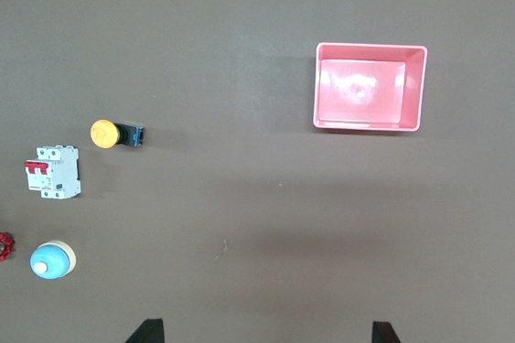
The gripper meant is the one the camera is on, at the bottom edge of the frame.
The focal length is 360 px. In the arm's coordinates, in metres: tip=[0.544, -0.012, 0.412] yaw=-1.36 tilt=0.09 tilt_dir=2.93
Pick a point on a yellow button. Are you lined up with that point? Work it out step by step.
Yellow button: pixel (104, 133)
Spot straight below the gripper: (295, 187)
Error right in the picture ≈ -0.259 m
Error up in the picture ≈ 0.090 m
Picture right, in the arm's axes = (cos(yaw), sin(yaw)) = (cos(-1.36), sin(-1.36)) = (0.209, -0.978)
Picture up, in the arm's axes = (-sin(yaw), cos(yaw)) = (0.978, 0.209)
Move = error right × picture right + error up × picture up = -0.259 × (0.209, -0.978) + 0.090 × (0.978, 0.209) = (0.034, 0.272) m
New position = tip + move = (0.544, -0.012) + (0.034, 0.272) = (0.578, 0.260) m
Length of the move = √(0.034² + 0.272²) = 0.274 m
Lined up (within 0.02 m)? 0.274 ≥ 0.02, so no
